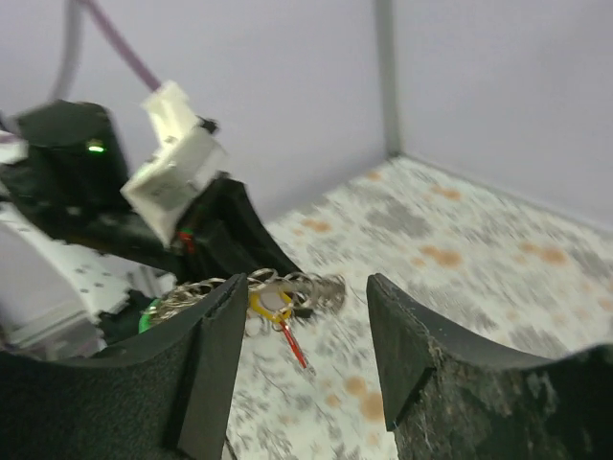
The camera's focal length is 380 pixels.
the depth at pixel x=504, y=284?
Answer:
roughly 0.614 m
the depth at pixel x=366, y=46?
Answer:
roughly 0.910 m
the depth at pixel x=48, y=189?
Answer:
roughly 0.263 m
